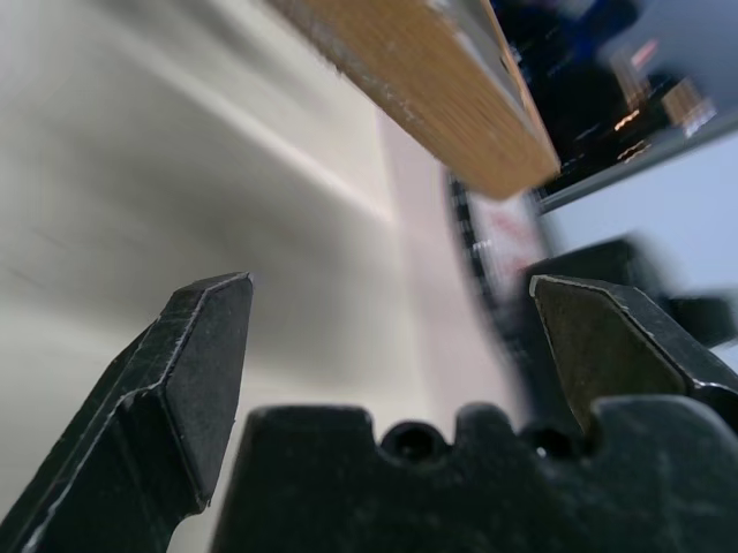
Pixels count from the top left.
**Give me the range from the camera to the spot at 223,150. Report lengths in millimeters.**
211 mm

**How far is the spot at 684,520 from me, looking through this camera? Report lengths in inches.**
1.7 in

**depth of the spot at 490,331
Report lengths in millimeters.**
362 mm

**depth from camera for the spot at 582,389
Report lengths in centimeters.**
8.6 cm

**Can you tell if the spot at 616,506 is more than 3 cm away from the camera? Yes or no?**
yes

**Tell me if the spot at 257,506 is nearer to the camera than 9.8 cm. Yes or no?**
yes

